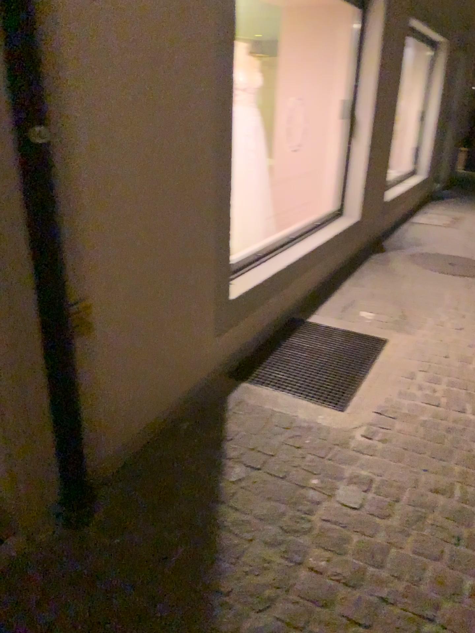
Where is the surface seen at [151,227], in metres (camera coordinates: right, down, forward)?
(-0.33, -0.32, 2.03)

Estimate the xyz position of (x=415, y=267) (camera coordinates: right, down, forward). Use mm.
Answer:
(1574, -374, 4605)

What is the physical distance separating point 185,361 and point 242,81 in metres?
2.71

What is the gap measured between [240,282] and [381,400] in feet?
3.32

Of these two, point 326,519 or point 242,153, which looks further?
point 242,153

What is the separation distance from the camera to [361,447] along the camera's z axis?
2203 mm

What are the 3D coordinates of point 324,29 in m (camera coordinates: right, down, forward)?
(0.70, -2.24, 4.20)

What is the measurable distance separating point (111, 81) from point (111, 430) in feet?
4.14

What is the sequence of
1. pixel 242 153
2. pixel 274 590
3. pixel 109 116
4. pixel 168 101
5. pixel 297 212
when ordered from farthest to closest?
pixel 242 153 > pixel 297 212 > pixel 168 101 > pixel 109 116 > pixel 274 590

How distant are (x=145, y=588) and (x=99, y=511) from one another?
1.22ft

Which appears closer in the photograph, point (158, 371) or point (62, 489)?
point (62, 489)

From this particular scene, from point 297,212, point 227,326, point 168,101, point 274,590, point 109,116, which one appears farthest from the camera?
point 297,212

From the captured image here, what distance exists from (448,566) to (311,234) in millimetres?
2830

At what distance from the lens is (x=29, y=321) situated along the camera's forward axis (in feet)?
4.78

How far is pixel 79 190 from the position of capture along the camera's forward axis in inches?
64.4

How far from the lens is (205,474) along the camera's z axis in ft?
6.63

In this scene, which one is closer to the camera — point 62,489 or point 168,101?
point 62,489

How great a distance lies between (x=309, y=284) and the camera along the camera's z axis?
154 inches

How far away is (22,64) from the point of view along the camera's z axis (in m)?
1.23

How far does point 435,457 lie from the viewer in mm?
2148

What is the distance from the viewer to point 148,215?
1994mm

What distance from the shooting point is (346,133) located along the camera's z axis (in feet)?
14.7

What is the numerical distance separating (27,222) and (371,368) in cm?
206
